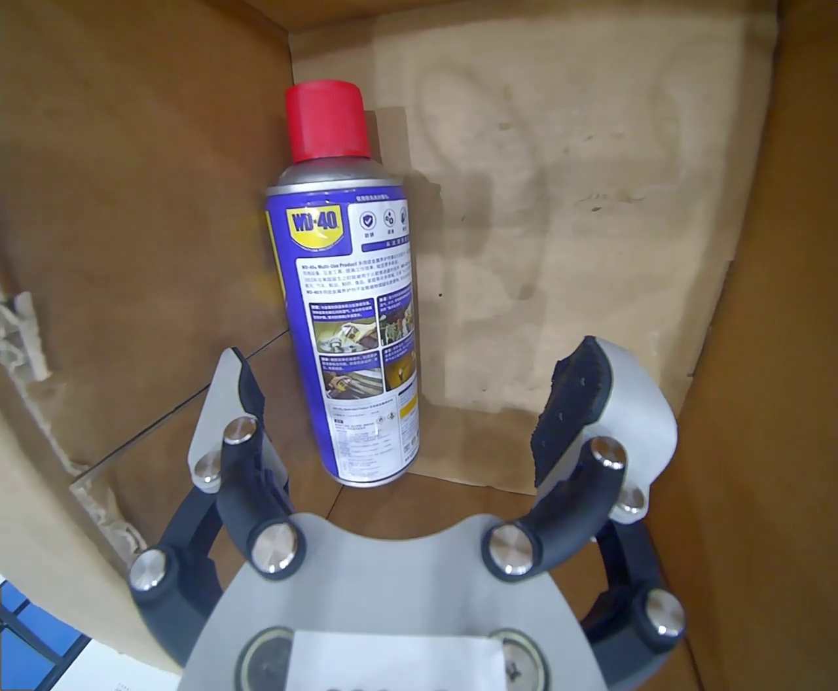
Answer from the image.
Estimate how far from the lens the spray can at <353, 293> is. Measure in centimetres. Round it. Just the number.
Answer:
13
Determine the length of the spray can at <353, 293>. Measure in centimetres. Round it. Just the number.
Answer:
19
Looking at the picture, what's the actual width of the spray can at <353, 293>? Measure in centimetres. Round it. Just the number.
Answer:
6
